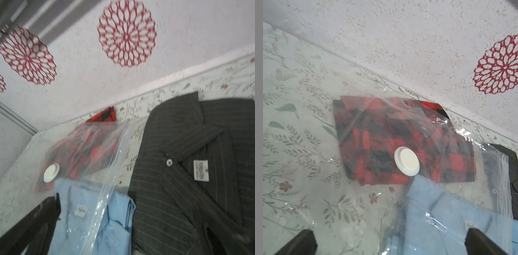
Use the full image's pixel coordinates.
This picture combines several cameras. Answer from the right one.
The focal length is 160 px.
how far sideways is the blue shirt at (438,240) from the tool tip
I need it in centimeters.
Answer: Close to 7.2 cm to the right.
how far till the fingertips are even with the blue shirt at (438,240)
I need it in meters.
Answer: Still 0.110 m.
